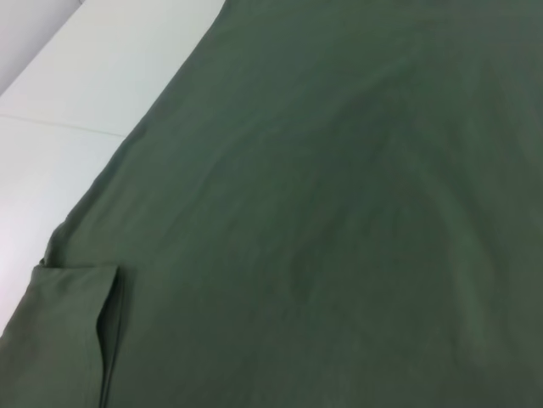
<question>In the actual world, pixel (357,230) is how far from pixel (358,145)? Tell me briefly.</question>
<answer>Measured in 3D, the distance from pixel (357,230) to pixel (358,145) is 0.083 meters.</answer>
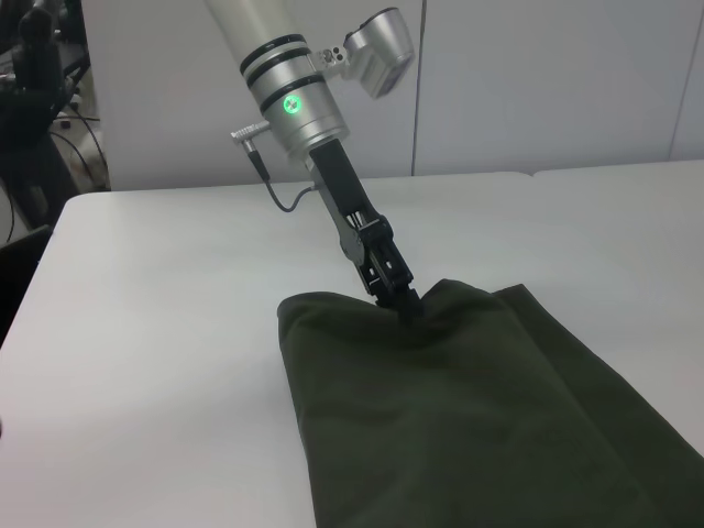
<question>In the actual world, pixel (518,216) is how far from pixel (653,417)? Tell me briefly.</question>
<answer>Measured in 3D, the distance from pixel (518,216) to pixel (653,417) is 0.366 meters.</answer>
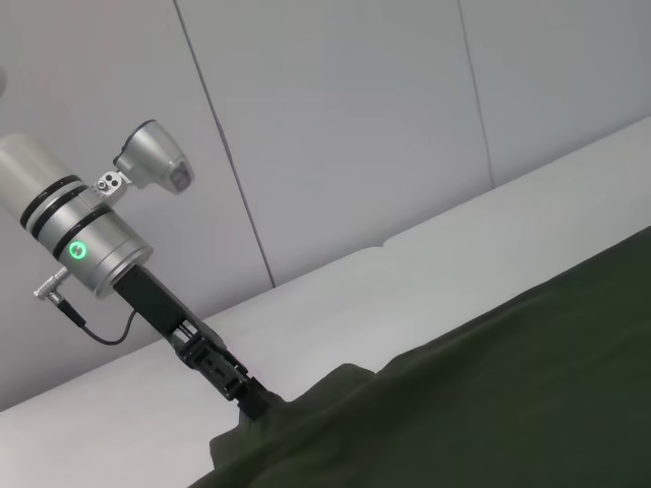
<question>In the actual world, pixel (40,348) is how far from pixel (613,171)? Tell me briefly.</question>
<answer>Measured in 3D, the distance from pixel (40,348) to pixel (613,171) is 0.793 meters.</answer>
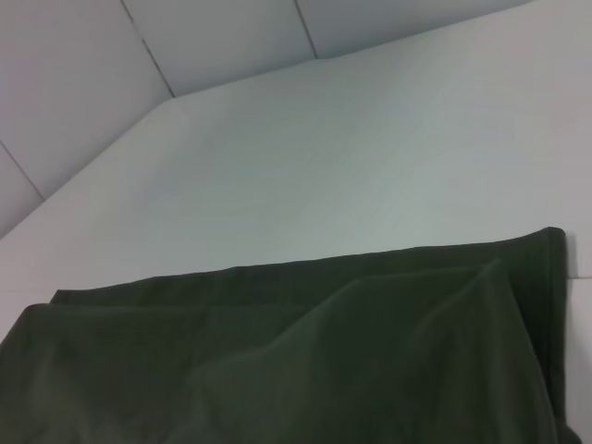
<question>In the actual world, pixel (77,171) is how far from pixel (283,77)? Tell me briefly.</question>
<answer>Measured in 3D, the distance from pixel (77,171) to pixel (283,77) is 0.425 meters.</answer>
